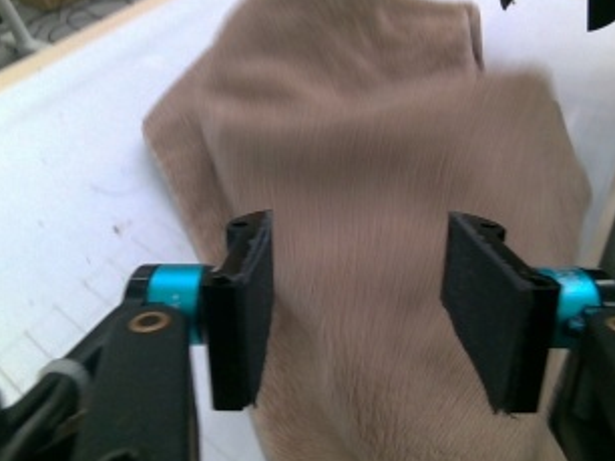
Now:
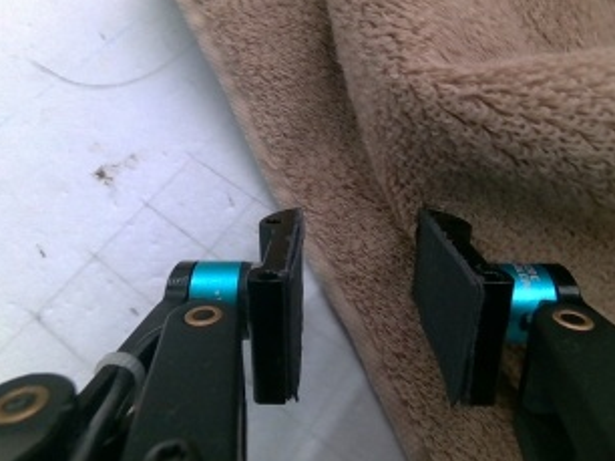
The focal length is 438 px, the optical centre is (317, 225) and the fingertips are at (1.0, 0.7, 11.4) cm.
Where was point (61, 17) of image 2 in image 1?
[104, 163]
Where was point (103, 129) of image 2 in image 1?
[118, 212]
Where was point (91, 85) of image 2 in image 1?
[116, 194]
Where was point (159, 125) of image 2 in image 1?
[143, 209]
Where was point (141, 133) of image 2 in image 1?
[135, 213]
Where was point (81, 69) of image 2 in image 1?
[111, 186]
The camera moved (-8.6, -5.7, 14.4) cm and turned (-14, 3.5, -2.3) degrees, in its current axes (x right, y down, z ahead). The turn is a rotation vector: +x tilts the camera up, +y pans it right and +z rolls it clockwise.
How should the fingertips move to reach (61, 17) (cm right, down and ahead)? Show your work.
Same point in image 1: (104, 163)
Lens distortion: small
Corrected for the turn = (104, 163) rotated by (14, -3.5, 2.3) degrees = (58, 33)
Parallax in y = 33 - 17 = 16 px
Pixels from centre = 33 - 225 = -192 px
Depth = (focal length * move down - pixels from centre * move ahead) / parallax = (438 * (-5.7) - (-192) * 14.4) / 16 = (-2496.6 - (-2764.8)) / 16 = 268.2 / 16 = 16.8 cm
Right of the camera: about -10.0 cm
Down from the camera: about -8.1 cm
Offset = (right, down, depth) - fingertips = (-10.0, -8.1, 16.8) - (1.0, 0.7, 11.4) = (-11.0, -8.8, 5.4) cm
Would the fingertips close on that exact spot? no
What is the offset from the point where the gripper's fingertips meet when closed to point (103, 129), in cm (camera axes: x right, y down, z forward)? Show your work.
Same point in image 1: (118, 212)
Lens distortion: small
Corrected for the turn = (118, 212) rotated by (14, -3.5, 2.3) degrees = (79, 90)
Parallax in y = 90 - 129 = -39 px
Pixels from centre = 90 - 225 = -135 px
Depth = (focal length * move down - pixels from centre * move ahead) / parallax = (438 * (-5.7) - (-135) * 14.4) / (-39) = (-2496.6 - (-1944)) / (-39) = -552.6 / (-39) = 14.2 cm
Right of the camera = (x - centre x) * depth / focal length = (103 - 317) * 14.2 / 438 = -6.9 cm
Down from the camera = (y - centre y) * depth / focal length = (129 - 225) * 14.2 / 438 = -3.1 cm
Offset = (right, down, depth) - fingertips = (-6.9, -3.1, 14.2) - (1.0, 0.7, 11.4) = (-7.9, -3.8, 2.8) cm
Would the fingertips close on that exact spot? no
